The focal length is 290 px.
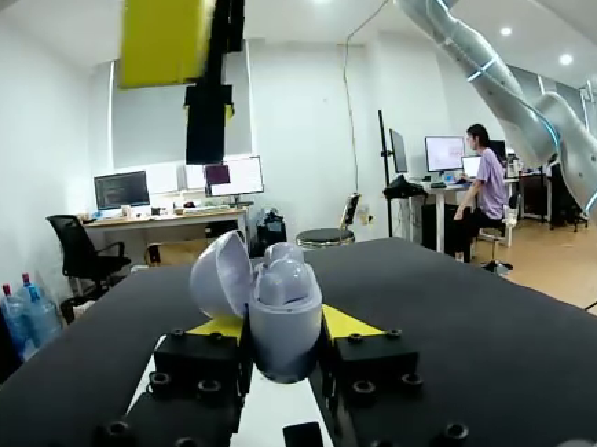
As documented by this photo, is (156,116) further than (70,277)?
Yes

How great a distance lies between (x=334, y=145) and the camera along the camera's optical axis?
2.937m

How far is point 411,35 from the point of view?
2.627 metres

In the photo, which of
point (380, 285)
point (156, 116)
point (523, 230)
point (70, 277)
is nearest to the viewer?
point (380, 285)

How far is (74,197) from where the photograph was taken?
7.328 feet

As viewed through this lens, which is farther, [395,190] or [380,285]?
[395,190]

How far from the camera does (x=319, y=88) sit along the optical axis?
284.1 cm

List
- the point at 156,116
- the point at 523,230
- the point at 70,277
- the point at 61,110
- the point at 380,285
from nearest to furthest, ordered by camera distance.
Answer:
the point at 380,285
the point at 70,277
the point at 61,110
the point at 156,116
the point at 523,230

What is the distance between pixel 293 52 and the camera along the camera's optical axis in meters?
2.745

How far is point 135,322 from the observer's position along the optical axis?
0.355m

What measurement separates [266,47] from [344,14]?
933 millimetres

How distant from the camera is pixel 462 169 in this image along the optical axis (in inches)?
102.01

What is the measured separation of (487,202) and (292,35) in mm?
2523

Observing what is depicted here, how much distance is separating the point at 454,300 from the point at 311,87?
2924 millimetres

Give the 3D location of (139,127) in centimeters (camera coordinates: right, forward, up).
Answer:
(-169.4, 263.4, 100.3)

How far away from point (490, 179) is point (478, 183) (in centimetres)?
11.3

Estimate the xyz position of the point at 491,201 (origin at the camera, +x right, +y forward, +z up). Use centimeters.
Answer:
(150.1, 188.3, 13.6)

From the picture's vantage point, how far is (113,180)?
2.408m

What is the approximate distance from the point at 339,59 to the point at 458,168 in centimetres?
175.5

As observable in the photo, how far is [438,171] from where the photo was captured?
258.0 cm

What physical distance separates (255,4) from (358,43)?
1420 mm

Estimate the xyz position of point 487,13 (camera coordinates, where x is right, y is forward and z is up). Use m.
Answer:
(1.961, 1.857, 2.038)

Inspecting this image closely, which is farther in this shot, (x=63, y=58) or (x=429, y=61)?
(x=429, y=61)
